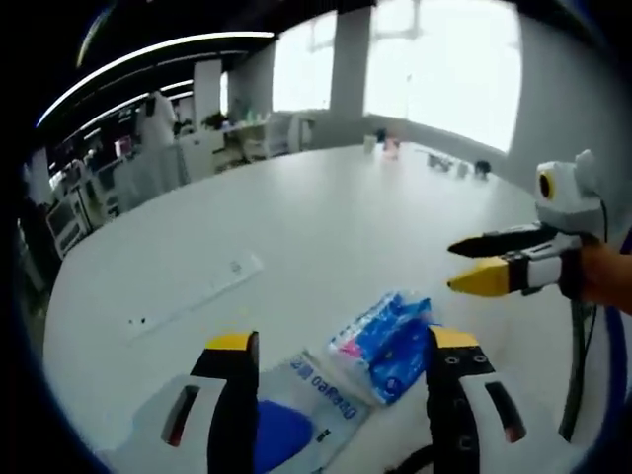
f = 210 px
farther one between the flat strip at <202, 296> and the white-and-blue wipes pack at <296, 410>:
the flat strip
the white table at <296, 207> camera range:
50 cm
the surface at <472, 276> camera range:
13 cm
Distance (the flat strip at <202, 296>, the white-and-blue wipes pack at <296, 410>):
22 cm
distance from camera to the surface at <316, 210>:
49 cm
